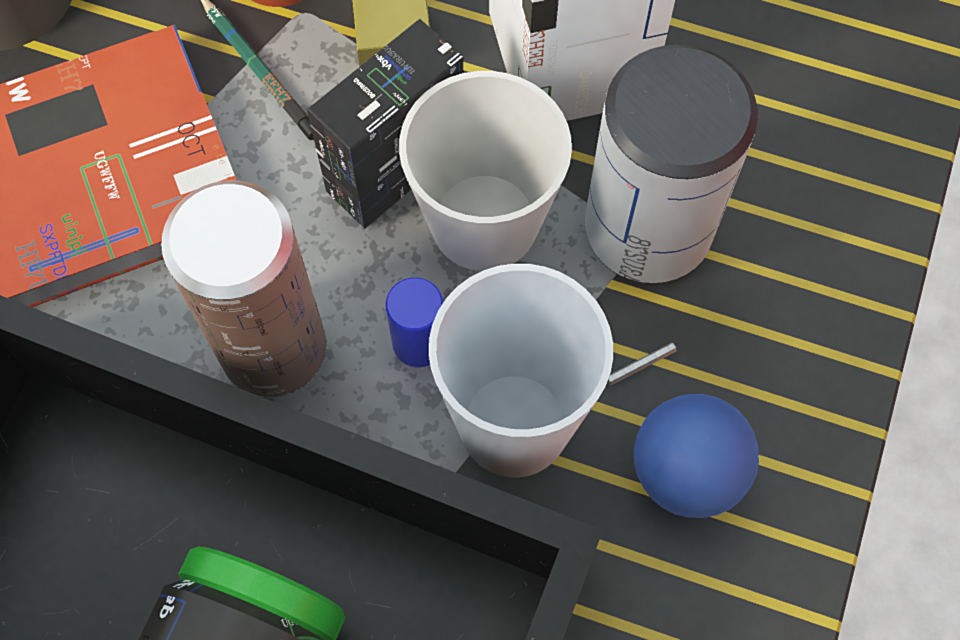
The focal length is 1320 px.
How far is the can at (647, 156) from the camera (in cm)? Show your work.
Real span ≈ 6.4 cm
Edges: (599, 137), (732, 190)
Apparent span = √((732 - 599)² + (190 - 137)²) = 143 px
Depth = focal length × real span / apparent span = 1320 × 6.4 / 143 = 59.1 cm
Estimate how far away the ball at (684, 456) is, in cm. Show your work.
Real span ≈ 5.5 cm
Edges: (634, 456), (758, 456)
Apparent span = 758 - 634 = 124 px
Depth = focal length × real span / apparent span = 1320 × 5.5 / 124 = 58.5 cm
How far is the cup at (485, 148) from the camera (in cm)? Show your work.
Real span ≈ 9.2 cm
Edges: (453, 76), (530, 247)
Apparent span = √((530 - 453)² + (247 - 76)²) = 188 px
Depth = focal length × real span / apparent span = 1320 × 9.2 / 188 = 64.6 cm
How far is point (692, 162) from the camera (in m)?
0.554
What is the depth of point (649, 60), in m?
0.572
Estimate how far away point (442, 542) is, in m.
0.615
